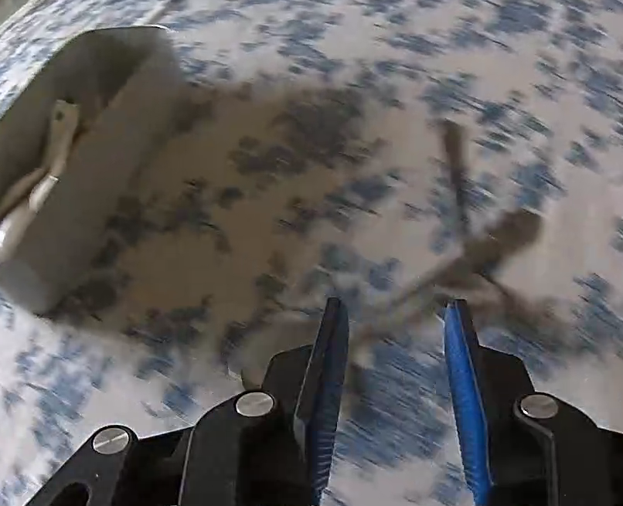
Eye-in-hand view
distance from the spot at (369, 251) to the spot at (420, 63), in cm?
~15 centimeters
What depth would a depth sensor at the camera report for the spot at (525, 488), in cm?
~6 centimeters
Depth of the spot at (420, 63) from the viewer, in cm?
~31 centimeters
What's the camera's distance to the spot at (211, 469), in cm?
~7 centimeters
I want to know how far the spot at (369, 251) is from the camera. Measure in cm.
~24 centimeters
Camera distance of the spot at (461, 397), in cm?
~9 centimeters
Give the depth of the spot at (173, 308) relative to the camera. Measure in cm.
~24 centimeters
